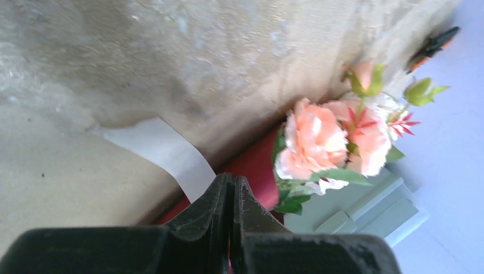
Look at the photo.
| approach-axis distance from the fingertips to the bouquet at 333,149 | 0.042 meters |
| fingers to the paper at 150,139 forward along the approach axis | 0.012 meters |
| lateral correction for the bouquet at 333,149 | right |
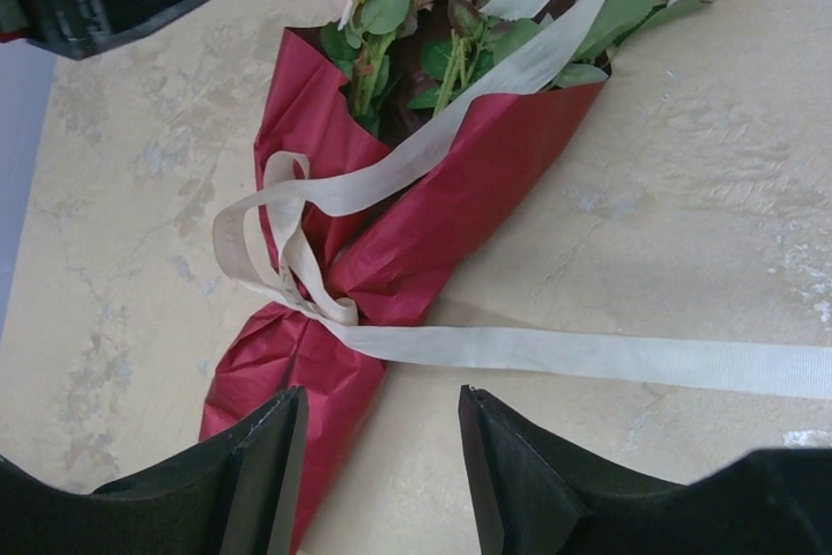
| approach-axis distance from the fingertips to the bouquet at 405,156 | 0.157 meters |
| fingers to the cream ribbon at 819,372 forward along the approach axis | 0.062 meters |
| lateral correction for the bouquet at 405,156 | right |
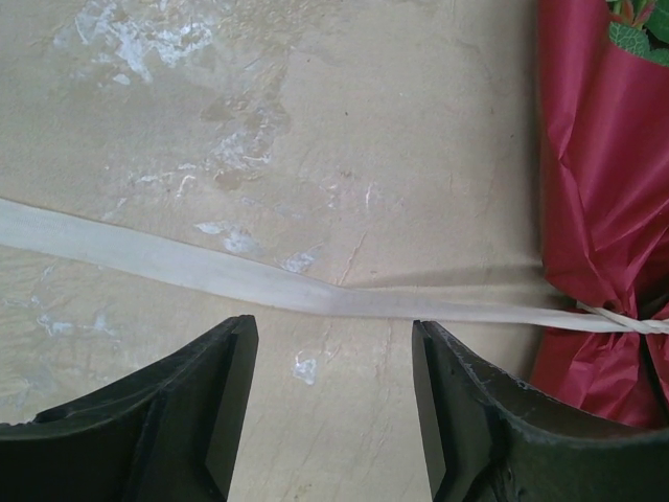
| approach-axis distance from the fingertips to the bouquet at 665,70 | 0.143 meters |
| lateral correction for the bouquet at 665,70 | right |
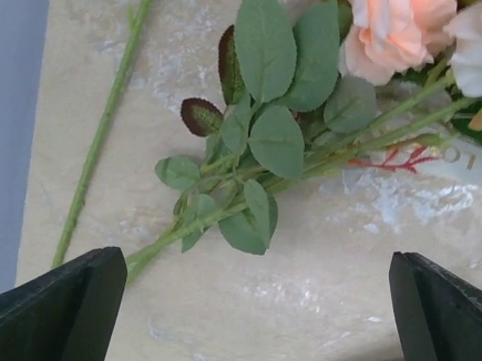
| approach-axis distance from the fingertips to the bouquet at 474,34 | 0.069 meters |
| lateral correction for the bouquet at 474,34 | right |
